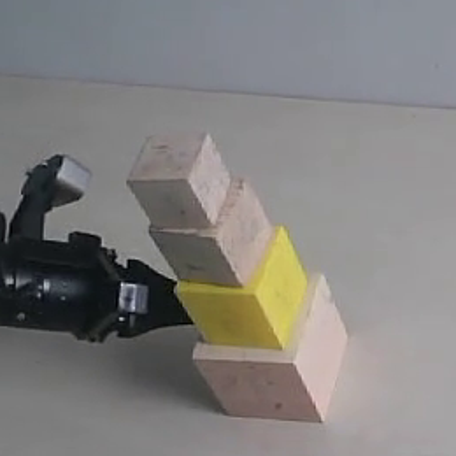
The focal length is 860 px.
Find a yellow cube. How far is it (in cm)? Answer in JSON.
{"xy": [256, 313], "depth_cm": 54.3}
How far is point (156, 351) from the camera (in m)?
0.722
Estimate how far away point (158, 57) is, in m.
0.910
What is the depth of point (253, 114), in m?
0.877
